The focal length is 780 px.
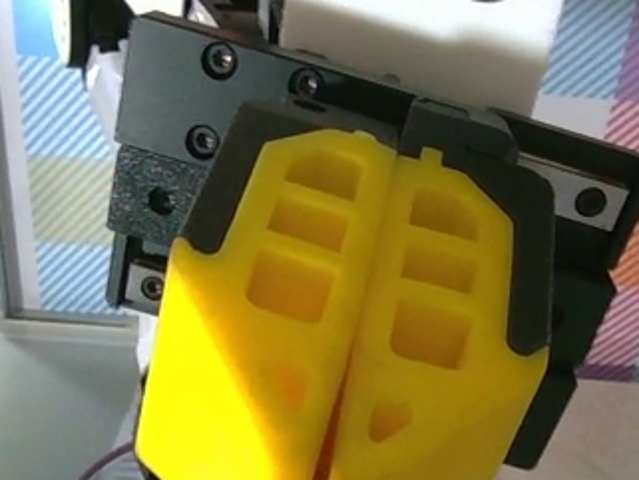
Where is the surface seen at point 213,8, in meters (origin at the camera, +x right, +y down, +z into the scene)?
(-0.041, -0.089, 0.316)

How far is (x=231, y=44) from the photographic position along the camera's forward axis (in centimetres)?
14.2

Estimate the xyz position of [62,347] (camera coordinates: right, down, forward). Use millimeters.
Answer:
(-239, 100, 718)

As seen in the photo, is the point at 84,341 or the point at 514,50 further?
the point at 84,341

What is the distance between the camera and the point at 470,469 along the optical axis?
94 mm

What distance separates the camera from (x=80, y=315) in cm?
77.3

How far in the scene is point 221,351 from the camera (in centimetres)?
8.8

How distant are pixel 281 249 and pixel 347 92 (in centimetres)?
5.2

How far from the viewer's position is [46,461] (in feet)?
1.837

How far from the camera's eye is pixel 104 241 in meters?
0.755

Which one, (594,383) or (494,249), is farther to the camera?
(594,383)

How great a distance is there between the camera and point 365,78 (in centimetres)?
14.4

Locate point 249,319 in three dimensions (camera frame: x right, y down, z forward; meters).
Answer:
(-0.008, 0.009, 0.091)

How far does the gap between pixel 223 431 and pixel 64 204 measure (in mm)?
695

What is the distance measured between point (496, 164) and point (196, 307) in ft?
0.190

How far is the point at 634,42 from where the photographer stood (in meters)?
0.689

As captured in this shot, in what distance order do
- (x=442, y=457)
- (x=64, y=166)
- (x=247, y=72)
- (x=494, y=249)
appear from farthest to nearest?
(x=64, y=166)
(x=247, y=72)
(x=494, y=249)
(x=442, y=457)

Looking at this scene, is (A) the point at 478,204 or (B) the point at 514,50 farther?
(B) the point at 514,50

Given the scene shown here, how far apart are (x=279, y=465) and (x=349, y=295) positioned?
0.99 inches

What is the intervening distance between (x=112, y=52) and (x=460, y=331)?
0.419 metres

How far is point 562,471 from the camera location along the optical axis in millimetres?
597

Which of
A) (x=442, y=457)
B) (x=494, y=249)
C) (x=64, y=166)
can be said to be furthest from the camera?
(x=64, y=166)

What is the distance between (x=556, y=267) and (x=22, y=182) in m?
0.670
